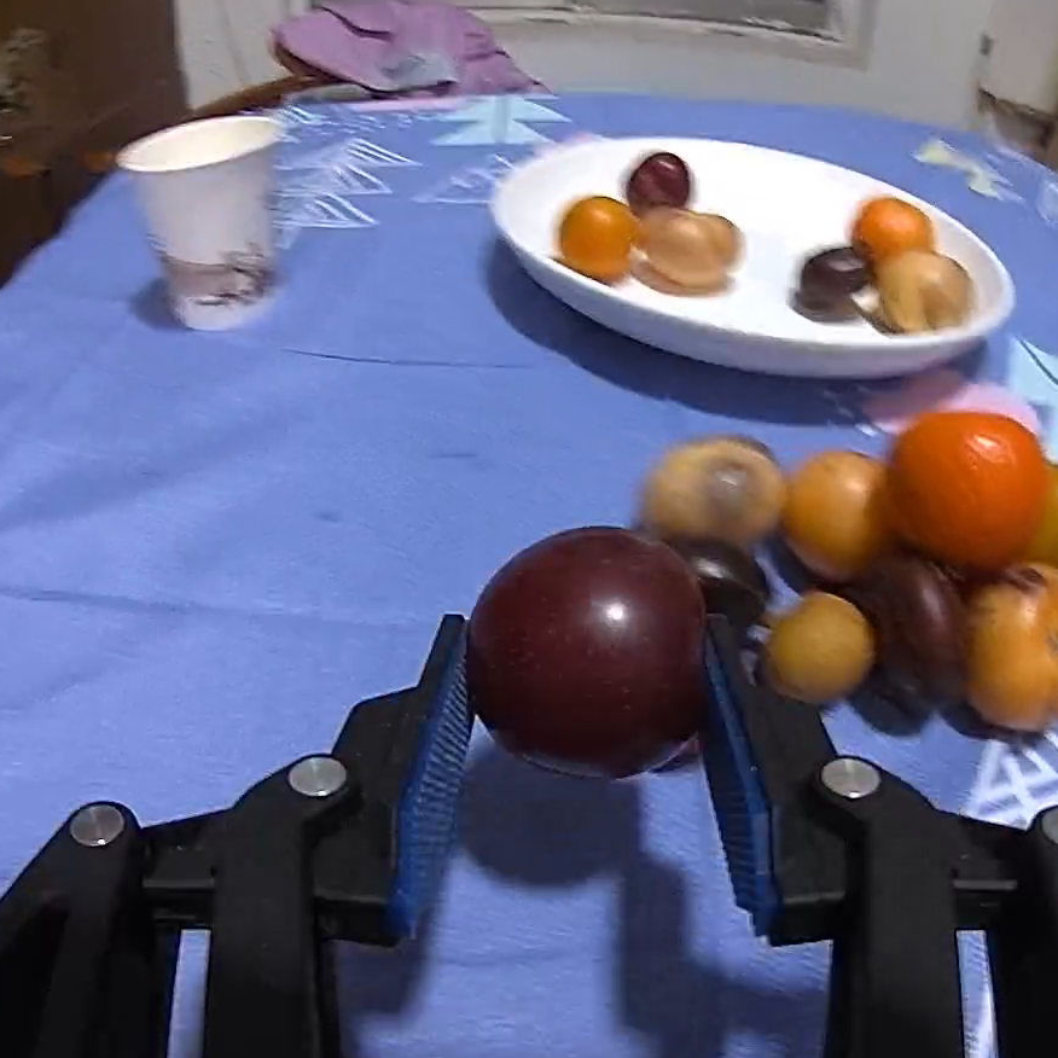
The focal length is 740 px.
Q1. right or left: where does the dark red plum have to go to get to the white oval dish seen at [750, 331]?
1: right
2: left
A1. 1

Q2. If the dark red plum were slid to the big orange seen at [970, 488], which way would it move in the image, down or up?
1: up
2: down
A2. 1

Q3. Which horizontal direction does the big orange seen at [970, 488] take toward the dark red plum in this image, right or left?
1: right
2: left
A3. 2

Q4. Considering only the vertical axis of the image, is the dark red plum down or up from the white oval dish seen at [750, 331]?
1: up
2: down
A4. 2

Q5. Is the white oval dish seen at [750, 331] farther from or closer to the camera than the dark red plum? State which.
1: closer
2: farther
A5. 2

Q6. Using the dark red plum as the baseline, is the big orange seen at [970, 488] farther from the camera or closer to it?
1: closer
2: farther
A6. 2

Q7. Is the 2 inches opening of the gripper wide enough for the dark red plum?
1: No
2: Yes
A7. 2

